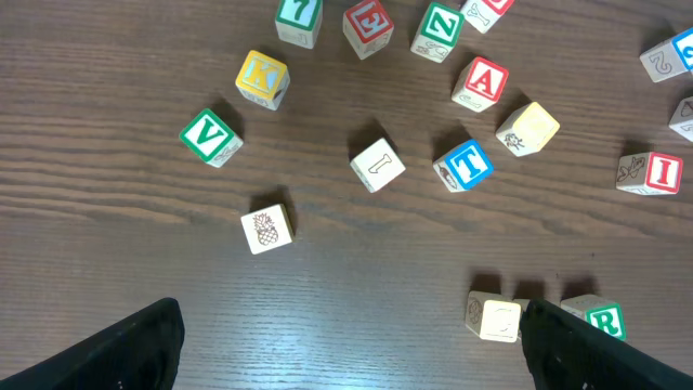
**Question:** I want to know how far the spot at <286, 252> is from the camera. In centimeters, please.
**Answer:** Approximately 28.9 centimeters.

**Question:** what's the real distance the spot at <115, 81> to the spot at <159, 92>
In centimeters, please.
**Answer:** Approximately 3.7 centimeters.

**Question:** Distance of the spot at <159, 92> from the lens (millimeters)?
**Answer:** Approximately 287 millimeters.

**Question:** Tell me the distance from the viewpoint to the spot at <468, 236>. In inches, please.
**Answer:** Approximately 11.9 inches.

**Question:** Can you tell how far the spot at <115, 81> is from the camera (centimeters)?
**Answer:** Approximately 28.5 centimeters.

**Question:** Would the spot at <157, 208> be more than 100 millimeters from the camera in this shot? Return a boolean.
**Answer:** True

